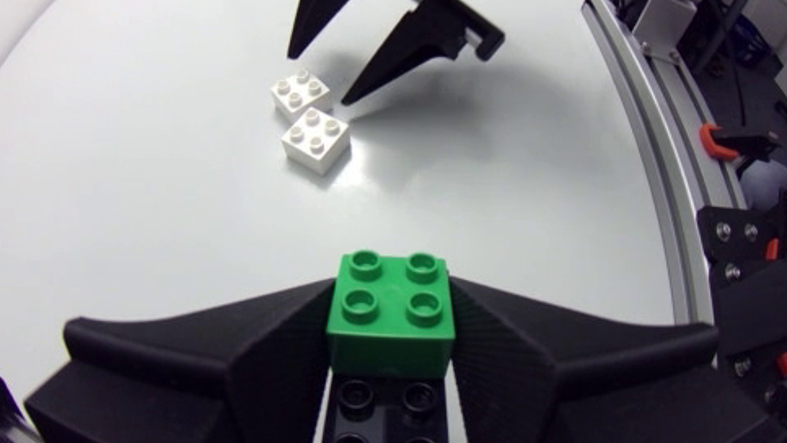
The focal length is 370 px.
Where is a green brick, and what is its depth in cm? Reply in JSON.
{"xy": [390, 328], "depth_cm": 8.3}
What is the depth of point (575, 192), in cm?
23.1
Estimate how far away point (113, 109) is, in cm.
26.1
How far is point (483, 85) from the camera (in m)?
0.276
